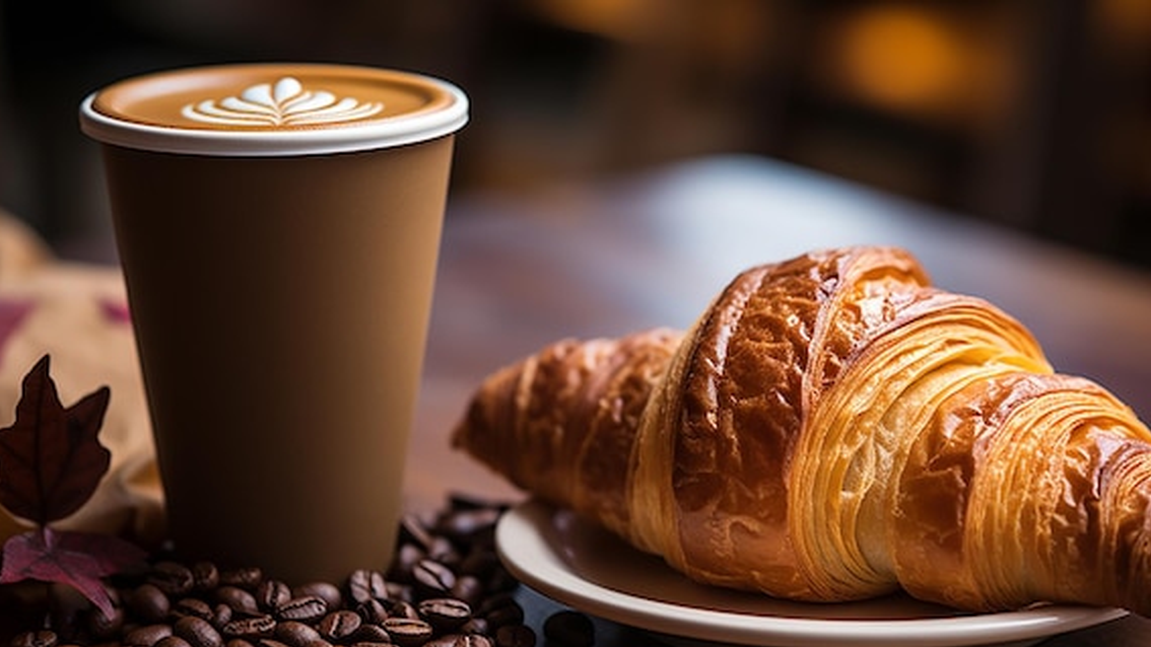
Along the viewing direction, how far away is the croissant? Round it. It's roughly 57 centimeters from the lens.
What depth does the camera see the white rim of cup seen at (283, 138) at? Round it. The white rim of cup seen at (283, 138) sits about 56 centimeters away.
Compute the depth of the white plate in camera coordinates. Round it. 55 centimeters.
What's the camera depth reading for the brown paper cup seen at (281, 297)? Round it. The brown paper cup seen at (281, 297) sits about 58 centimeters away.
Checking: how far is the spot at (754, 572) from my camera right now? Round it. Estimated at 57 centimeters.
What depth would a depth sensor at the camera report for the spot at (197, 270)? Round it. 57 centimeters from the camera.
please estimate depth for the spot at (1018, 461)
Round it. Estimated at 56 centimeters.
